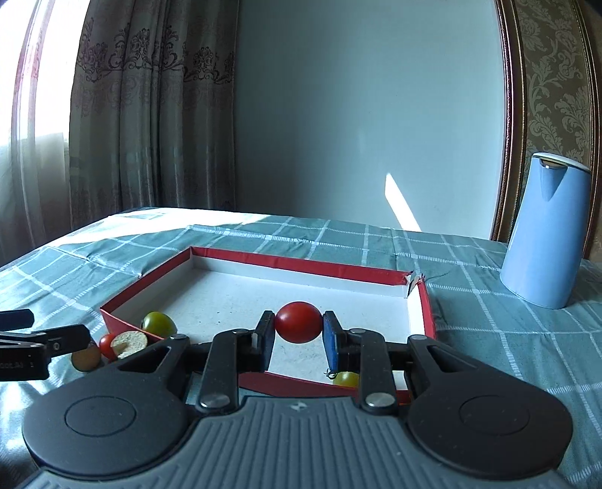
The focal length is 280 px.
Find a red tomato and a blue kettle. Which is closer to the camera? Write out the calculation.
Red tomato: pixel (297, 323), depth ≈ 12.4 cm
Blue kettle: pixel (531, 253), depth ≈ 31.4 cm
Compare the depths: 12.4 < 31.4
Closer: red tomato
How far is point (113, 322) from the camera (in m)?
0.223
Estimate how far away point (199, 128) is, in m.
1.138
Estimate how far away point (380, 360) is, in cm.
7.4
